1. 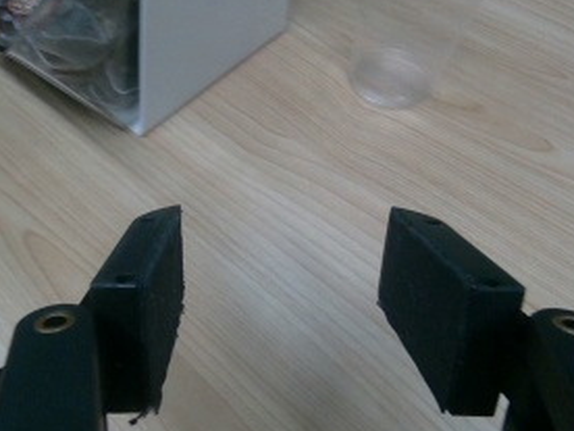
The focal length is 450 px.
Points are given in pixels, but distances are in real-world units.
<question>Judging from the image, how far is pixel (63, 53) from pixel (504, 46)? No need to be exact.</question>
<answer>Measured point to point, pixel (63, 53) and pixel (504, 46) are 0.27 metres apart.</answer>
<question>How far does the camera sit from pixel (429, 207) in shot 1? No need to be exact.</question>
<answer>Measured from the camera, pixel (429, 207) in shot 1 is 0.23 metres away.</answer>
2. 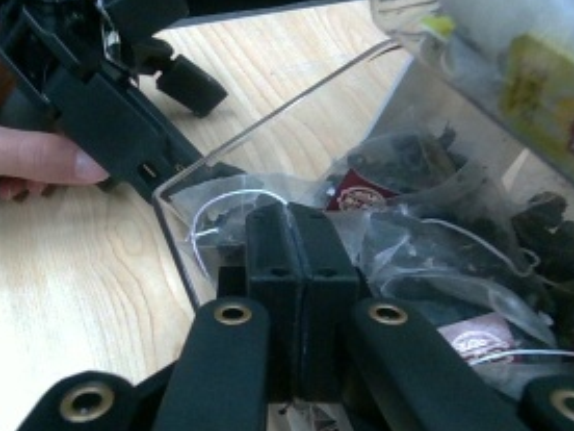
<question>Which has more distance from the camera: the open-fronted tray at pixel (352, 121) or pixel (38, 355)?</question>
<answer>Of pixel (38, 355) and the open-fronted tray at pixel (352, 121), the camera is farther from the open-fronted tray at pixel (352, 121).</answer>
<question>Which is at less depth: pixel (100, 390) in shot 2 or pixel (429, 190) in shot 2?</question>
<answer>Of pixel (100, 390) in shot 2 and pixel (429, 190) in shot 2, nearest the camera position is pixel (100, 390) in shot 2.</answer>
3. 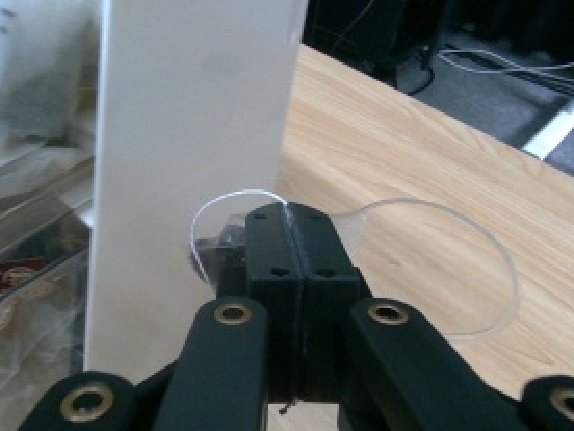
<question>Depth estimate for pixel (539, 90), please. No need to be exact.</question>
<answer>Pixel (539, 90) lies at roughly 1.74 metres from the camera.</answer>
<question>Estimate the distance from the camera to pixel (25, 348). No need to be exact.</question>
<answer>The camera sees pixel (25, 348) at a depth of 0.15 metres.</answer>
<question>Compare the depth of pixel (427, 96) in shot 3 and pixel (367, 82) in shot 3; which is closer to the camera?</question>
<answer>Looking at pixel (427, 96) in shot 3 and pixel (367, 82) in shot 3, the camera sits closer to pixel (367, 82) in shot 3.</answer>
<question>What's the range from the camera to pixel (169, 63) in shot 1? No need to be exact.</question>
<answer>Seen from the camera, pixel (169, 63) in shot 1 lies at a depth of 0.22 metres.</answer>
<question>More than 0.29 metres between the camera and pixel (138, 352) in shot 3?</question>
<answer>no</answer>
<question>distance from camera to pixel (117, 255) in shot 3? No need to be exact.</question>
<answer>Judging by eye, pixel (117, 255) in shot 3 is 0.14 metres from the camera.</answer>
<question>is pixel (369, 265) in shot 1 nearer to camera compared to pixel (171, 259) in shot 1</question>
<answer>no</answer>
